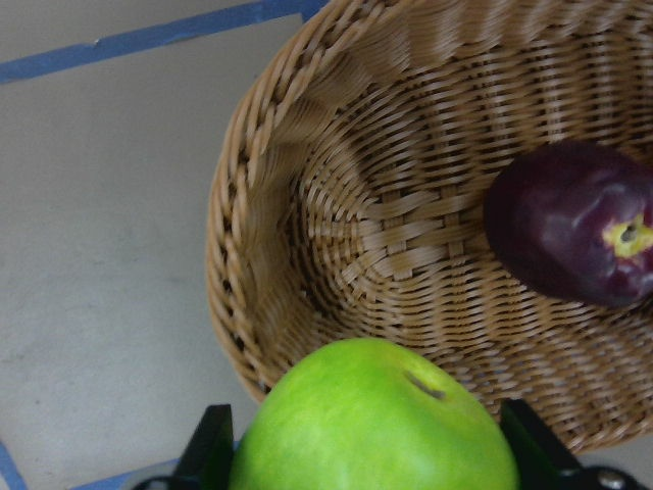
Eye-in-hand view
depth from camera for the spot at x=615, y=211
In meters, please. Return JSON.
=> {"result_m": 0.192}
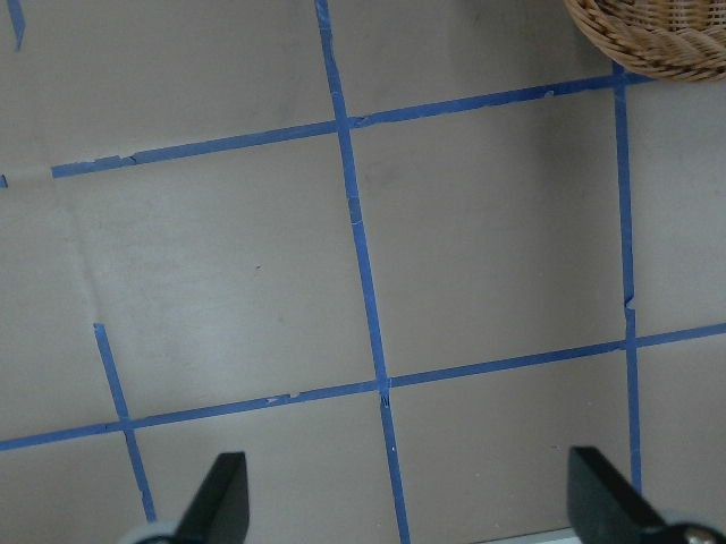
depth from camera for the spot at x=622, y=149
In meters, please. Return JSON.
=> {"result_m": 0.450}
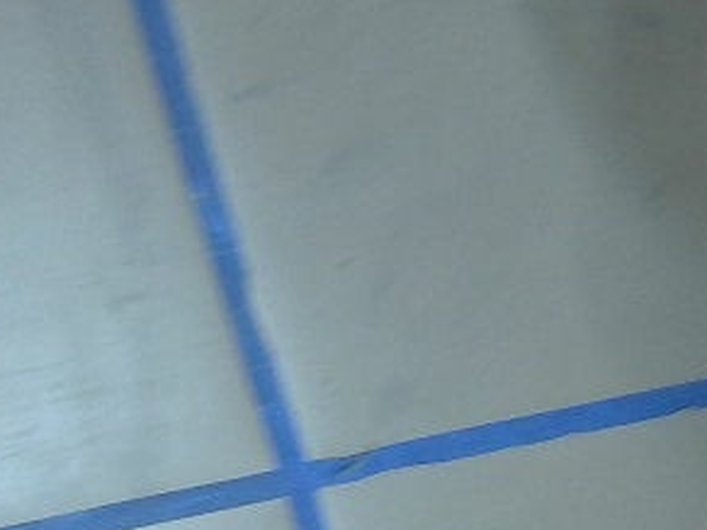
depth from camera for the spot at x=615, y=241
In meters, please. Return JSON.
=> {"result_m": 0.323}
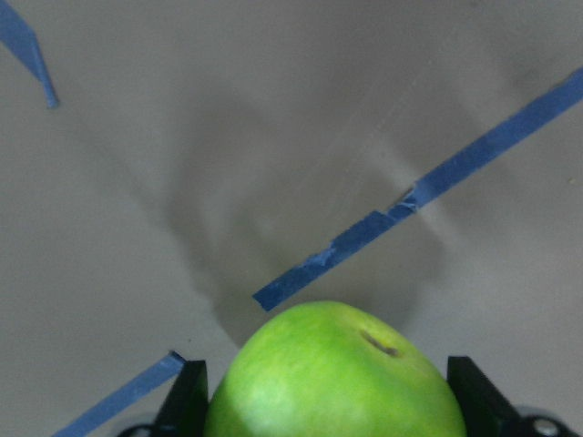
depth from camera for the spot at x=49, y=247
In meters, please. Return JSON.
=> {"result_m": 0.152}
